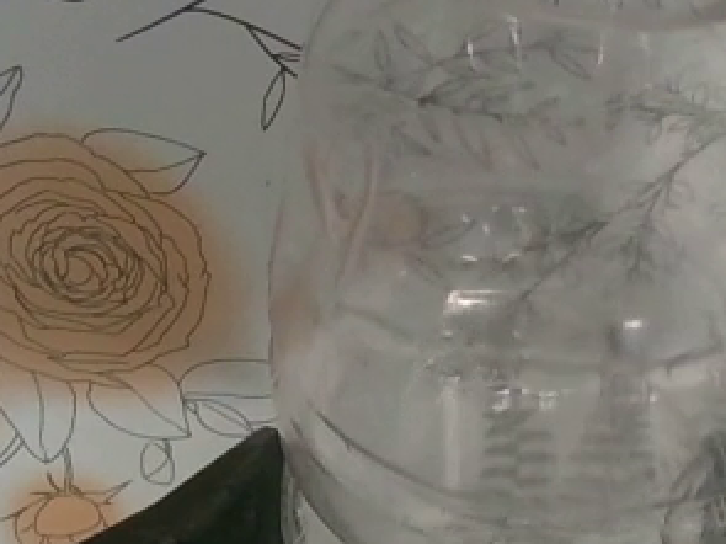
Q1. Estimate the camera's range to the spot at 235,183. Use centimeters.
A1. about 14.2 centimeters

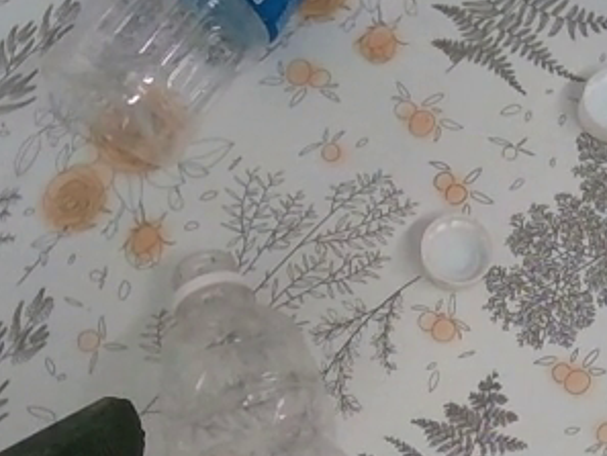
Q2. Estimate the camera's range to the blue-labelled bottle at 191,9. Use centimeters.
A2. about 37.5 centimeters

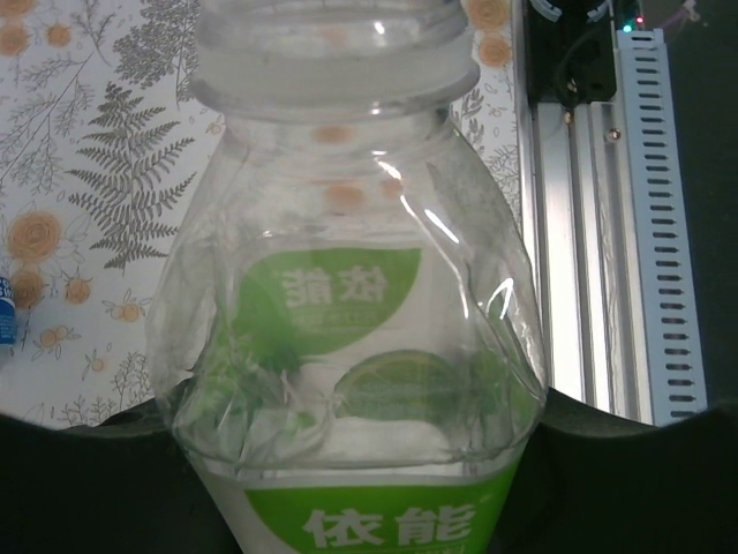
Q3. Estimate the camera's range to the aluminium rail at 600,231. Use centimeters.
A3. about 34.7 centimeters

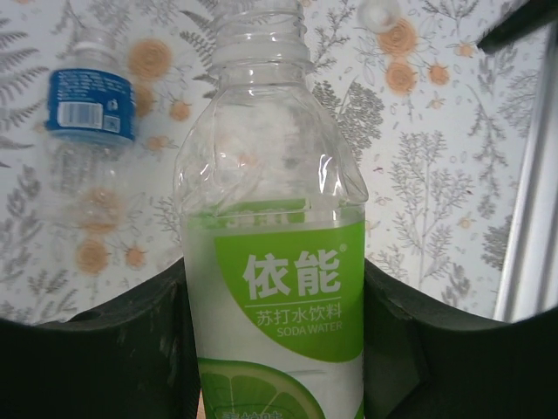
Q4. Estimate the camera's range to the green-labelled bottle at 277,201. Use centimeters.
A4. about 9.1 centimeters

